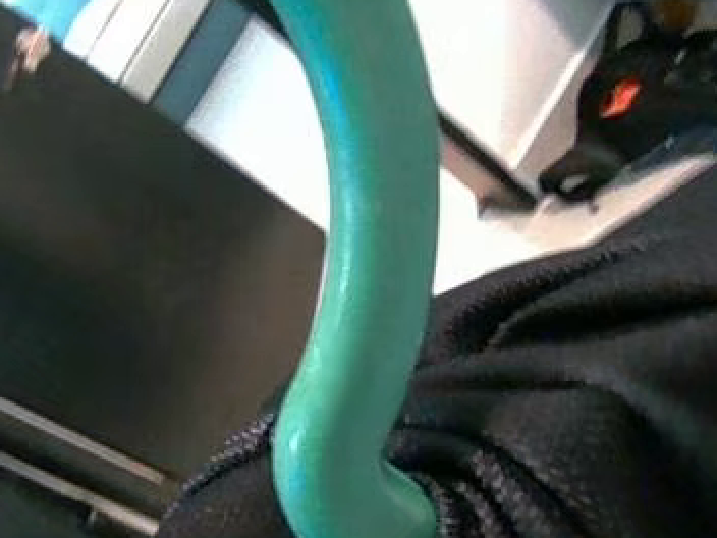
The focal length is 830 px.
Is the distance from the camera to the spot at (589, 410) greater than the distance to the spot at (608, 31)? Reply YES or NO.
NO
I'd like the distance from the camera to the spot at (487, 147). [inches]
approximately 51.5 in
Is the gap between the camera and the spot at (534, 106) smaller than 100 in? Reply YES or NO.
YES
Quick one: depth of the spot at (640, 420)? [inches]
approximately 3.1 in
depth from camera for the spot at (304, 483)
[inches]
approximately 2.6 in
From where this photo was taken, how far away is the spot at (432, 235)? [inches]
approximately 2.8 in
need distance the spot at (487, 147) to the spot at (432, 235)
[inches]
approximately 49.8 in
